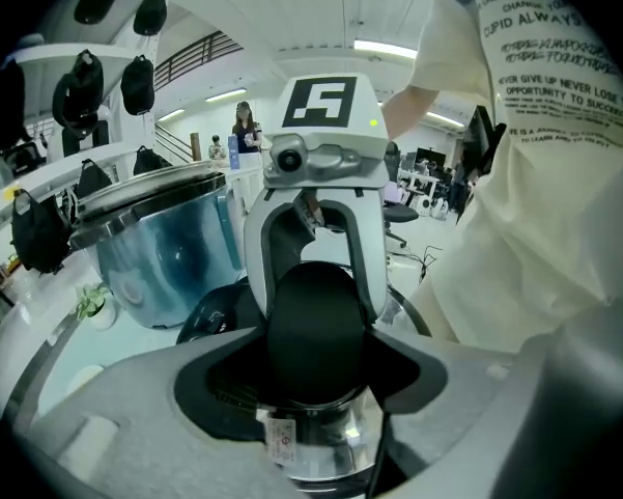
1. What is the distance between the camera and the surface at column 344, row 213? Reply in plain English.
Close to 4 in.
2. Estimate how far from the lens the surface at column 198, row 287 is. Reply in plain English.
7 in.
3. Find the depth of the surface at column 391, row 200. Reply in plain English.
Around 61 in.
